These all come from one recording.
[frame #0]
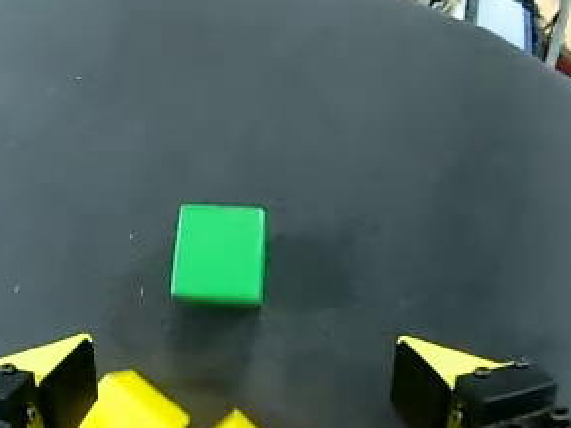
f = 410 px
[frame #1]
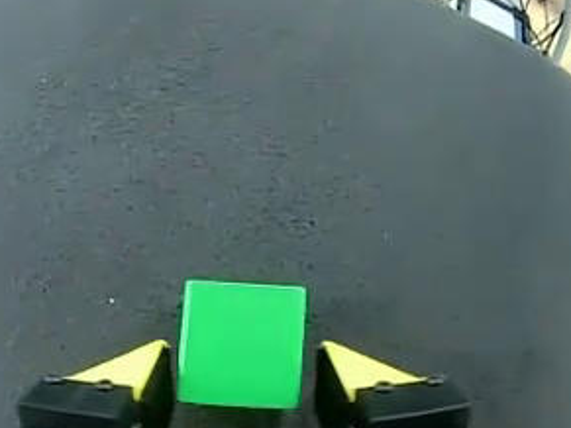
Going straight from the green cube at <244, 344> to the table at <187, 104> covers 91 millimetres.
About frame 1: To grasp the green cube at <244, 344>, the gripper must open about 30 millimetres.
